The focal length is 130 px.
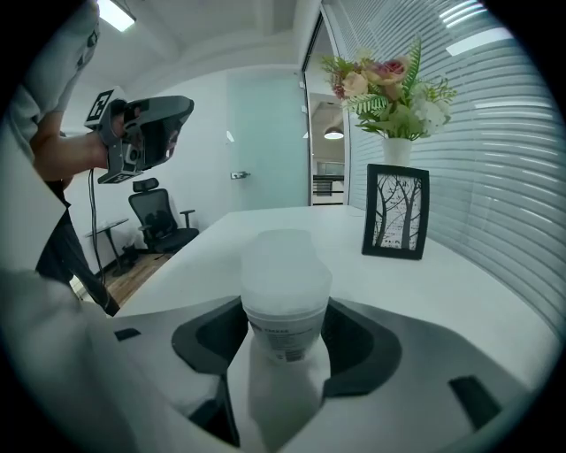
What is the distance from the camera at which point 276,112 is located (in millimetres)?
1253

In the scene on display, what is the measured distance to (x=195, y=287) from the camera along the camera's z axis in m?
0.153

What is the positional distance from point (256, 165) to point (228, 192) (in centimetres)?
47.1

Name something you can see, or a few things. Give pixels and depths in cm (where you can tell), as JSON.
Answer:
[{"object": "cotton swab container", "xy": [283, 329], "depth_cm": 6.3}, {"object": "window blinds", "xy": [504, 177]}, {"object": "frosted lid", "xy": [285, 264]}, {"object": "black office chair", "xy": [159, 217], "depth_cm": 130.2}]

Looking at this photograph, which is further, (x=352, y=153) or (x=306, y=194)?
(x=306, y=194)

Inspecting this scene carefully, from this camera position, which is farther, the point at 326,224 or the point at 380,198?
the point at 326,224

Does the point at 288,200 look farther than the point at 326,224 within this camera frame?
Yes

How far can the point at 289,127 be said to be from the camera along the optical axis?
1324mm

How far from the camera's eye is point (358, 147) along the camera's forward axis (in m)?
0.527

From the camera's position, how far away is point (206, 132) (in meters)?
1.267

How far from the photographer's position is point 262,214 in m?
0.556

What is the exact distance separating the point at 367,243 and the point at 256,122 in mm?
1692

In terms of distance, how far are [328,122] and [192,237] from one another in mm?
2560

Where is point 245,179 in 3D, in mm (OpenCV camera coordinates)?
(-450, -569, 1493)

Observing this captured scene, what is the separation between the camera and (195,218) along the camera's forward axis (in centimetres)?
162.9

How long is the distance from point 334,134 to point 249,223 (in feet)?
7.409

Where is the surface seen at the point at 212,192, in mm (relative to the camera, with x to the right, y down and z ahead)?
(-885, -435, 1523)

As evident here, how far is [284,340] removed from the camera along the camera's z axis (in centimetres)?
6.6
